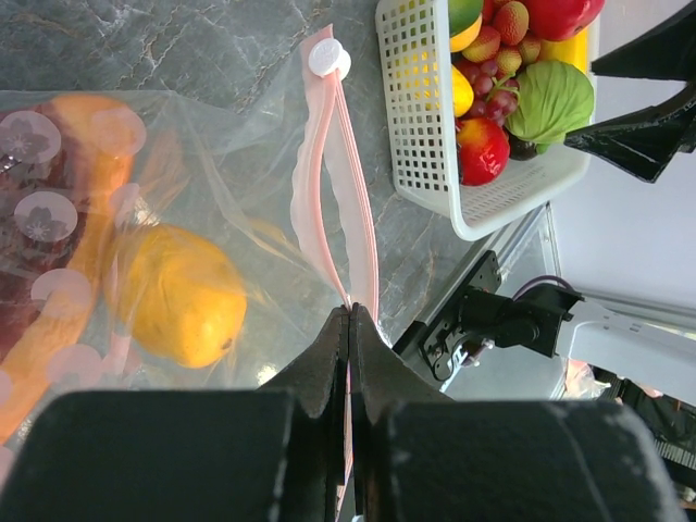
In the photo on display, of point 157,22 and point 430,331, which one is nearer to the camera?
point 157,22

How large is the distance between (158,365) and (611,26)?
648 millimetres

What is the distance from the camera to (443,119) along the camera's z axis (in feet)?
1.134

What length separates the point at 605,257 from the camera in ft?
2.574

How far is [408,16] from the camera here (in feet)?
1.194

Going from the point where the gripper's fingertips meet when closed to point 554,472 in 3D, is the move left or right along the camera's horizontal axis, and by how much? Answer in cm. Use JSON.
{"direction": "right", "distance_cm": 1.6}

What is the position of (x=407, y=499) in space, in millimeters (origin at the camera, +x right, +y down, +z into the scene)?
(4, 17, 30)

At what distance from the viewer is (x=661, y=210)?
66.1 cm

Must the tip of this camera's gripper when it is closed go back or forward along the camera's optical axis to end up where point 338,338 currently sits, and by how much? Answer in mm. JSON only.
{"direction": "back", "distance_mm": 36}

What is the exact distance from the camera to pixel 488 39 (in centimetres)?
44.5

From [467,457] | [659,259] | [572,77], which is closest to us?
[467,457]

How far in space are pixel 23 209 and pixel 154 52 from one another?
131mm

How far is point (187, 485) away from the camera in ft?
0.097

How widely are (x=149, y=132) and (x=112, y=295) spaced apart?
0.369 feet

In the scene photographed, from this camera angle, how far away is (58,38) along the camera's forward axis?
24.6cm

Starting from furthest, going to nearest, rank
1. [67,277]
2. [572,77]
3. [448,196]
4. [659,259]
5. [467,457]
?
[659,259] > [572,77] > [448,196] > [67,277] > [467,457]

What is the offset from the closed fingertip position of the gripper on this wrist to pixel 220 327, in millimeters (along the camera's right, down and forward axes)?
(-76, 19, 98)

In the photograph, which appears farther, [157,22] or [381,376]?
[157,22]

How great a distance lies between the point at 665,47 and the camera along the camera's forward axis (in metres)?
0.358

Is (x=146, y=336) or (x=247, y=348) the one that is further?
(x=247, y=348)

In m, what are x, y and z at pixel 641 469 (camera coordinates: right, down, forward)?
(0.021, 0.015, 0.030)

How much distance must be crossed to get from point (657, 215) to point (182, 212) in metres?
0.709

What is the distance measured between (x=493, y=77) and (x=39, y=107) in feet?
1.341

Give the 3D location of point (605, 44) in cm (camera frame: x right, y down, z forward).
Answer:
(33.2, -28.9, 55.8)

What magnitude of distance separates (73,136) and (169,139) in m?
0.063

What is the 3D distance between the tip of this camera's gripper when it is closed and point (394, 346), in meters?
0.394

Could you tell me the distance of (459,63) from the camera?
1.551 ft
